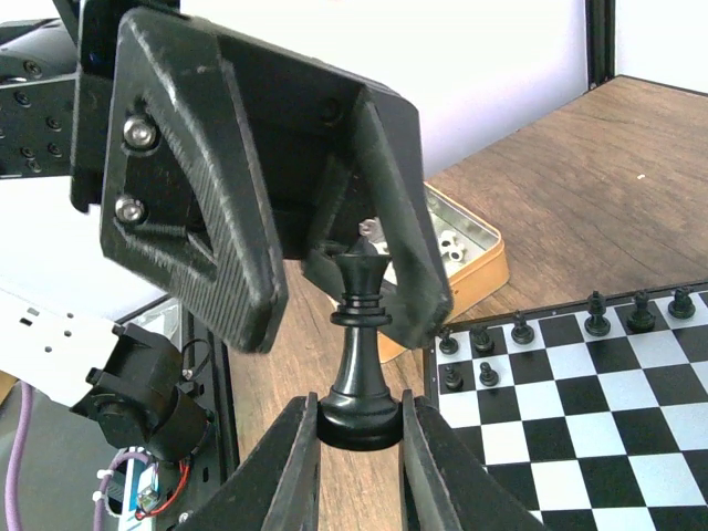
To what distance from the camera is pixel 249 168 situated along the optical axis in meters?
0.085

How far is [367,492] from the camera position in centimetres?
35.7

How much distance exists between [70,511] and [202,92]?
0.553 metres

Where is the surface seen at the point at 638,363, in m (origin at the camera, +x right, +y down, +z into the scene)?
(0.223, 0.076, 0.333)

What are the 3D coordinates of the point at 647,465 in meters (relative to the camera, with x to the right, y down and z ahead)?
(0.197, 0.133, 0.284)

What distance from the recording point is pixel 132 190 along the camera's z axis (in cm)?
10.6

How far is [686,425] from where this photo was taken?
29.2cm

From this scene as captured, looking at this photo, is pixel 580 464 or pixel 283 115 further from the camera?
pixel 580 464

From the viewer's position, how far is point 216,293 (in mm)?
85

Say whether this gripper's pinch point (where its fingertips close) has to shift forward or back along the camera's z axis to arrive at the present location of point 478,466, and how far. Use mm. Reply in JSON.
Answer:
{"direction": "back", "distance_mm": 32}

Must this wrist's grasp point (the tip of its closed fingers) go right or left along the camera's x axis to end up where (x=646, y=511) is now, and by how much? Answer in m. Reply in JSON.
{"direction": "right", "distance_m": 0.183}

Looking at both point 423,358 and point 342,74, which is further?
point 423,358

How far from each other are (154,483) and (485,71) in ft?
2.337

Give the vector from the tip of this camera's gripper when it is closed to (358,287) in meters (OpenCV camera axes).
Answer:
(0.000, -0.030, -0.004)

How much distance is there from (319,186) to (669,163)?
527 millimetres

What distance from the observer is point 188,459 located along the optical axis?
0.431m

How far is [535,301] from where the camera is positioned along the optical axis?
430 millimetres

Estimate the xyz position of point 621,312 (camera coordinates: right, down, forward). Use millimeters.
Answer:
(232, 41, 368)

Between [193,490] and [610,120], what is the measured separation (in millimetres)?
689

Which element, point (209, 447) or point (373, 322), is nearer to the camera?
point (373, 322)

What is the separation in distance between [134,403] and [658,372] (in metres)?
0.420

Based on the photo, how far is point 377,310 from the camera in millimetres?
91

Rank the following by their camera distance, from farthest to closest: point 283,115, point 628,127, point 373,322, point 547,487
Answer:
point 628,127, point 547,487, point 283,115, point 373,322

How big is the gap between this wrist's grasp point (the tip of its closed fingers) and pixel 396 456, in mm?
307

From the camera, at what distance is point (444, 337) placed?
0.406 metres

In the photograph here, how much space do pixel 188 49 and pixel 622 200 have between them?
0.516 metres

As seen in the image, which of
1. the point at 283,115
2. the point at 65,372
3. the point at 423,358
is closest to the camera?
the point at 283,115
